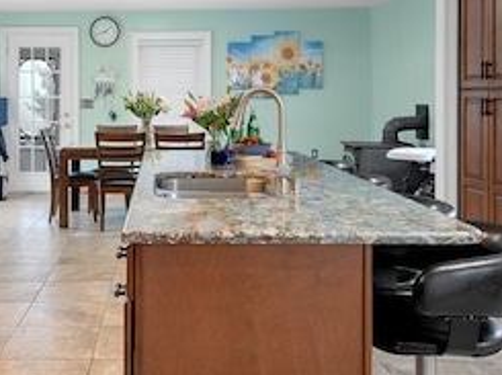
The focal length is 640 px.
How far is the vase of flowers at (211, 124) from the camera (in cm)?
305.5
